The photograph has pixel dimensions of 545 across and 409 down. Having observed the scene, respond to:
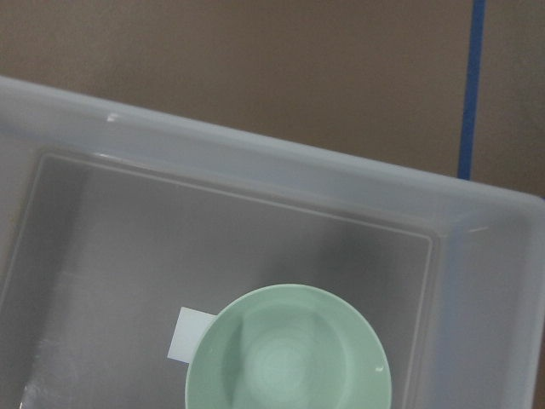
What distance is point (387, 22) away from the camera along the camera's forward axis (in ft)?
1.013

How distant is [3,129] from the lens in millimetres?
277

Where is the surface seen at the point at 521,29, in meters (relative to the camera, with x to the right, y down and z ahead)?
(0.198, -0.141, 0.313)

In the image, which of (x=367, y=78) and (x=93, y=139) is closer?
(x=93, y=139)

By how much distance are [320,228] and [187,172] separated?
10.5 cm

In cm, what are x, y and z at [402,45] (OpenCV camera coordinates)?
(10.0, -12.5, 30.7)

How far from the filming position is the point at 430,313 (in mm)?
284

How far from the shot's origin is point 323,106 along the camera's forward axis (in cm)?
29.9

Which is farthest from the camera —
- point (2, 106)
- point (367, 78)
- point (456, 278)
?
point (367, 78)

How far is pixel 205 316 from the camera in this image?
0.278 m

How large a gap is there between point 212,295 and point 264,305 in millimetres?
37

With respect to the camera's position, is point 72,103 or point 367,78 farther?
point 367,78

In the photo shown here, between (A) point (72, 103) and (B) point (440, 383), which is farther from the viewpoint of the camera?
(B) point (440, 383)

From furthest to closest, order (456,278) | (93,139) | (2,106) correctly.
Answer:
(456,278) > (93,139) > (2,106)

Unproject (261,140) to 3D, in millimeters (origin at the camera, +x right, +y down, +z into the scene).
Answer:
(-5, -32, 191)

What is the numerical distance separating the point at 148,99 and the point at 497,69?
0.270 meters

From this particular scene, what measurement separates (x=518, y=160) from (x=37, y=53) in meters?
0.371

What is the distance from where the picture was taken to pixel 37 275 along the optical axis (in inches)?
10.83

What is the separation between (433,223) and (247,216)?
0.136 m

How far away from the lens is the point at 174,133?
0.201 meters

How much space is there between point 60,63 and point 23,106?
101mm

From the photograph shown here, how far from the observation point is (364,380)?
257 millimetres

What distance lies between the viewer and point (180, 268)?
0.280 meters
